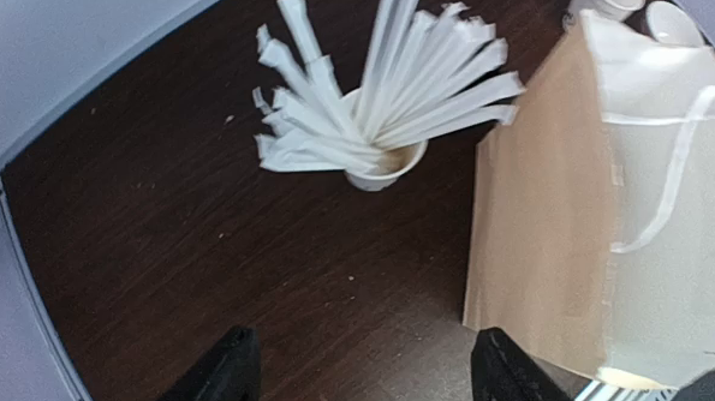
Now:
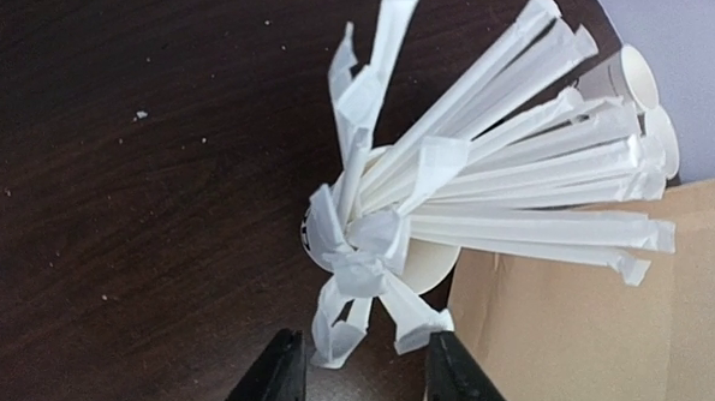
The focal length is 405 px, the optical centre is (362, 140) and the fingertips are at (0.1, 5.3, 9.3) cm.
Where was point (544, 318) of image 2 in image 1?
[512, 184]
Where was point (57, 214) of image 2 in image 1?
[185, 190]
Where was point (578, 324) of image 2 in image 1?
[526, 180]
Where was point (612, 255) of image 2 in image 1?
[496, 109]
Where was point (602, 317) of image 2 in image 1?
[535, 168]
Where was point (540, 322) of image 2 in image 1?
[511, 189]
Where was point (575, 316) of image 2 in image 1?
[524, 174]
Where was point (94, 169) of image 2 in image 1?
[205, 158]
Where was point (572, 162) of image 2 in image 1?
[441, 58]
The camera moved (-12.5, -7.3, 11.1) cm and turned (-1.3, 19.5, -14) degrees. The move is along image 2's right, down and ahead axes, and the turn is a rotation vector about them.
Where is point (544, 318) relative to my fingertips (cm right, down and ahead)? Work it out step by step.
Same point in image 1: (512, 184)
Lens distortion: too large to triangulate
Estimated depth ≈ 23.9 cm
Right of the camera ≈ 12.4 cm
Down from the camera ≈ 12.2 cm
From the fingertips = (right, down, depth) - fingertips = (12.4, 12.2, 23.9) - (0.1, 5.3, 9.3) = (12.3, 6.9, 14.6) cm
If I closed now, would that point be between the fingertips? no
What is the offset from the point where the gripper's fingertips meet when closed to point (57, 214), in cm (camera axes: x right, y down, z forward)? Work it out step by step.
Same point in image 1: (185, 190)
Lens distortion: too large to triangulate
Estimated depth ≈ 23.6 cm
Right of the camera ≈ -22.5 cm
Down from the camera ≈ 5.4 cm
From the fingertips = (right, down, depth) - fingertips = (-22.5, 5.4, 23.6) - (0.1, 5.3, 9.3) = (-22.6, 0.1, 14.3) cm
If I closed now, would that point be between the fingertips? no
